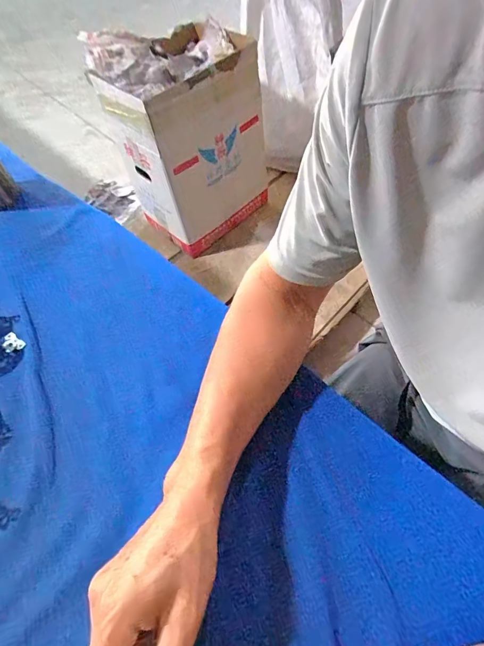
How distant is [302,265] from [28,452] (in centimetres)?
33.0

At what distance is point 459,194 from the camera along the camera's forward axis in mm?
242

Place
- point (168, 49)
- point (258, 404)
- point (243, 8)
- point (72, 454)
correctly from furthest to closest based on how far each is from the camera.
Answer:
point (243, 8), point (168, 49), point (72, 454), point (258, 404)

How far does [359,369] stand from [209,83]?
32.66 inches

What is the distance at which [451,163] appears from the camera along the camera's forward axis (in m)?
0.234

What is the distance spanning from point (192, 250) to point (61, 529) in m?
1.070

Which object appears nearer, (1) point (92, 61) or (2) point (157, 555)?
(2) point (157, 555)

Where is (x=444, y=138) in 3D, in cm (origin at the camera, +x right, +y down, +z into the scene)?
(12.2, -11.0, 22.7)

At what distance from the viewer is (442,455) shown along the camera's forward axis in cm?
42.5

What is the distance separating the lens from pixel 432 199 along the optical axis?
0.258 metres

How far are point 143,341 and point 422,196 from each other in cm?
34.3

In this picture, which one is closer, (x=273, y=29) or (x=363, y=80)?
(x=363, y=80)

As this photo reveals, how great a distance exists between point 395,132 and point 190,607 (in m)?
0.333

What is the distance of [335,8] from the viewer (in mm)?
1240

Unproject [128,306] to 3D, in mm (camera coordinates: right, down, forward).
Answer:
(-148, -22, 492)

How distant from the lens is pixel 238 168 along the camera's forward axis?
126.9 cm

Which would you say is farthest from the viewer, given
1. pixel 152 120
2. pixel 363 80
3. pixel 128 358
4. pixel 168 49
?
pixel 168 49

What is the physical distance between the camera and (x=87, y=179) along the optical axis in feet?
7.484

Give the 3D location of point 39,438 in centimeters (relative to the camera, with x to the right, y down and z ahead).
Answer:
(-21.1, 12.0, 39.3)

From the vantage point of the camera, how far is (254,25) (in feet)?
3.990

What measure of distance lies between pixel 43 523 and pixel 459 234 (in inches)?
16.73

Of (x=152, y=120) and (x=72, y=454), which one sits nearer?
(x=72, y=454)

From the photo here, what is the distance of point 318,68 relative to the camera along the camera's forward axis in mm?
1293
